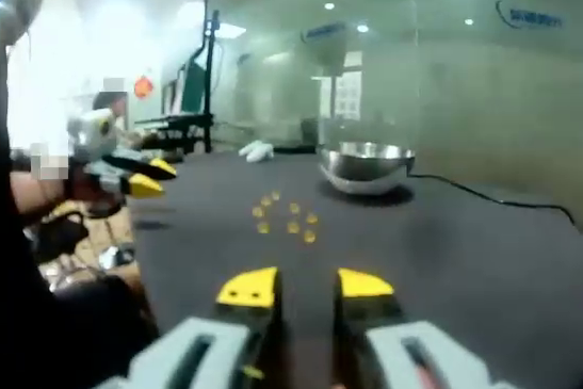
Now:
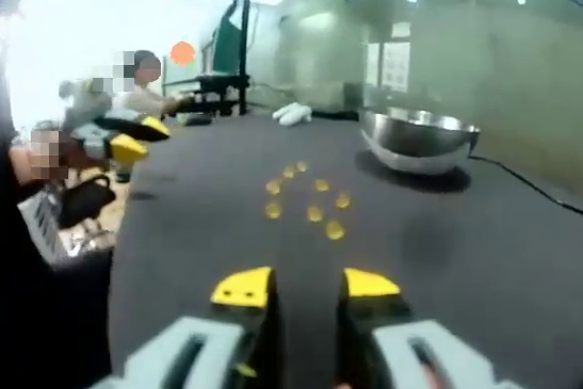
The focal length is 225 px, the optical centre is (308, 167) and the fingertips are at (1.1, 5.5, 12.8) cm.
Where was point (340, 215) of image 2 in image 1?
[312, 228]
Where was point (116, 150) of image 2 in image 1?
[134, 188]
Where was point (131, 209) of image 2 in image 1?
[138, 236]
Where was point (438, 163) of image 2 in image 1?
[383, 184]
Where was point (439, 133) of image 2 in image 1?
[381, 162]
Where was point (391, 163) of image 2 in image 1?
[345, 188]
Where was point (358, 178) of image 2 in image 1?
[321, 201]
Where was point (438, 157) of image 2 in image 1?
[382, 179]
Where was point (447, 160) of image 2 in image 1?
[389, 181]
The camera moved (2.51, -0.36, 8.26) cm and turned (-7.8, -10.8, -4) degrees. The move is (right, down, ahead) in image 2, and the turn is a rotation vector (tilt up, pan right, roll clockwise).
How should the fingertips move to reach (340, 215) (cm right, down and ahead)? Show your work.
Match in image 1: (312, 228)
Lens distortion: too large to triangulate
Depth by eye: about 21.9 cm
Right of the camera: about 3.2 cm
Down from the camera: about 4.8 cm
Offset = (right, down, depth) - fingertips = (3.2, 4.8, 21.9) - (1.1, 5.5, 12.8) = (2.1, -0.7, 9.1) cm
Between the fingers? no
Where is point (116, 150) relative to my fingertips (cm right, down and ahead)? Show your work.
Match in image 1: (134, 188)
Lens distortion: too large to triangulate
Depth by eye: about 18.5 cm
Right of the camera: about -21.8 cm
Down from the camera: about -1.9 cm
Offset = (right, down, depth) - fingertips = (-21.8, -1.9, 18.5) - (1.1, 5.5, 12.8) = (-22.9, -7.4, 5.7) cm
Between the fingers? no
